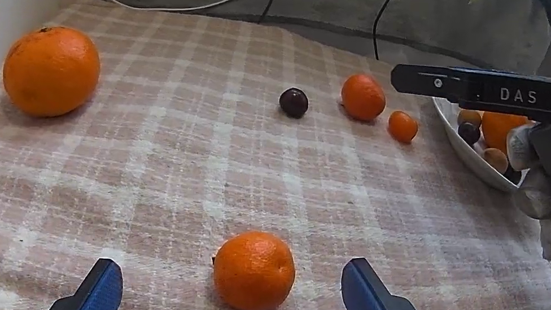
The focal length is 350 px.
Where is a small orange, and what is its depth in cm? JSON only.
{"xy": [253, 267], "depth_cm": 13.8}
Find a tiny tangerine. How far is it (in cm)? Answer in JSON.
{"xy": [403, 127], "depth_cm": 27.5}
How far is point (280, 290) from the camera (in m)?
0.140
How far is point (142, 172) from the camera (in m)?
0.200
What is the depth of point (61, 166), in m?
0.190
